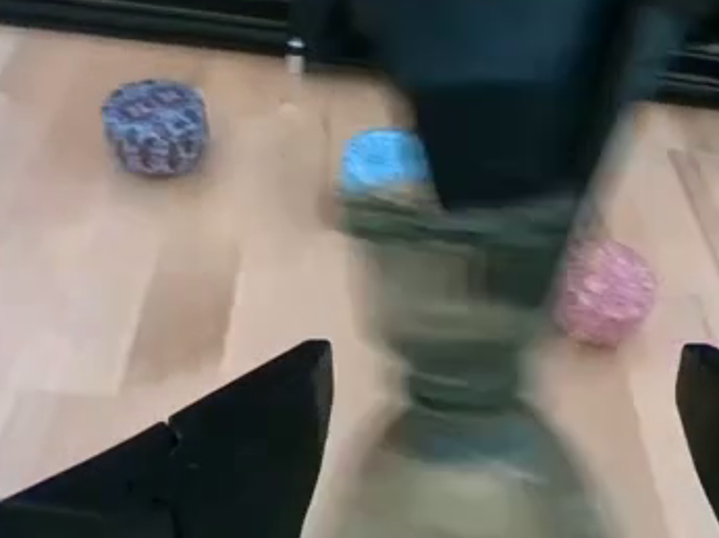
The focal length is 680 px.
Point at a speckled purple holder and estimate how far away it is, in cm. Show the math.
Position in the image: (154, 115)
Edges: (107, 127), (206, 127)
Span in the image = 206 - 107 = 99 px
Physical span ≈ 6.0 cm
Depth = focal length · physical span / span in the image = 680 · 6.0 / 99 = 41.2 cm
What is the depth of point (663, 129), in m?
0.60
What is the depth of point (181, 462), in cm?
6.5
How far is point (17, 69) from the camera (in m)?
0.49
